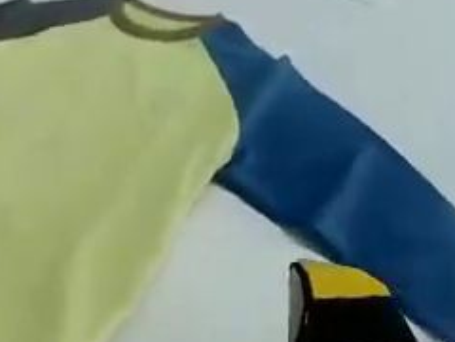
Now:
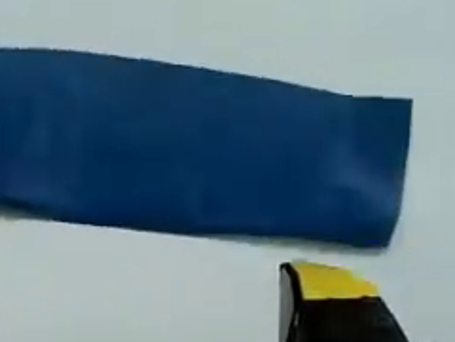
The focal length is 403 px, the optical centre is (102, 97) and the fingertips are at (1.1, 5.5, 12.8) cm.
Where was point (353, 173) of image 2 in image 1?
out of view
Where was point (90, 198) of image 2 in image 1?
[370, 263]
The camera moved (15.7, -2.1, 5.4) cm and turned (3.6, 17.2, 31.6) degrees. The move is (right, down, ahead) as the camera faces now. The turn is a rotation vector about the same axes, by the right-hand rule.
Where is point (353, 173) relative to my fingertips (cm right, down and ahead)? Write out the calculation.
In image 1: out of view, so can't triangulate
Depth by eye ≈ 16.5 cm
Right of the camera ≈ 12.2 cm
Down from the camera ≈ 3.7 cm
Offset = (right, down, depth) - fingertips = (12.2, 3.7, 16.5) - (1.1, 5.5, 12.8) = (11.1, -1.8, 3.7) cm
Between the fingers? no
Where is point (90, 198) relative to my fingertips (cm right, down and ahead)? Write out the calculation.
In image 1: (370, 263)
Lens distortion: too large to triangulate
Depth by eye ≈ 20.9 cm
Right of the camera = (x - centre x) × depth / focal length = (90 - 102) × 20.9 / 403 = -0.6 cm
Down from the camera = (y - centre y) × depth / focal length = (198 - 97) × 20.9 / 403 = 5.2 cm
Offset = (right, down, depth) - fingertips = (-0.6, 5.2, 20.9) - (1.1, 5.5, 12.8) = (-1.7, -0.3, 8.1) cm
Between the fingers? no
